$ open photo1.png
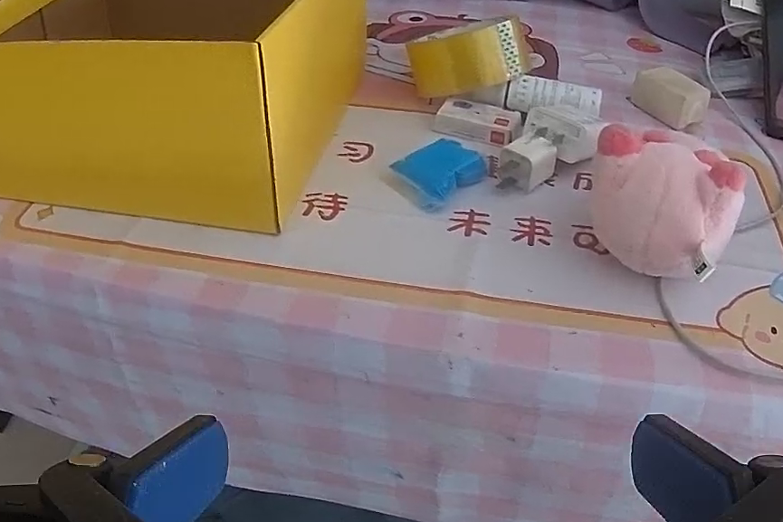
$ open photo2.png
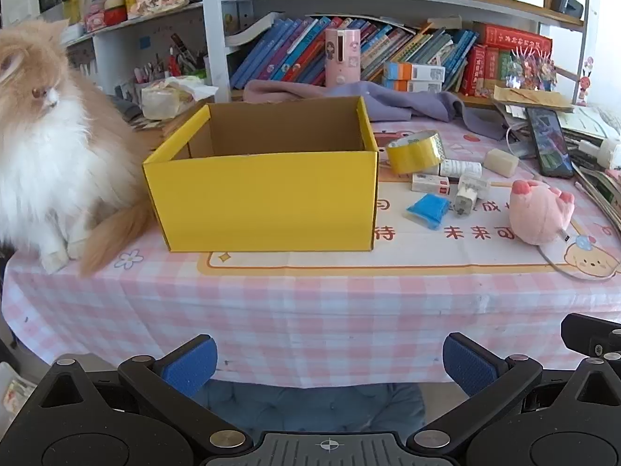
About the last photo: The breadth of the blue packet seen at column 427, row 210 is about 3.8 cm.
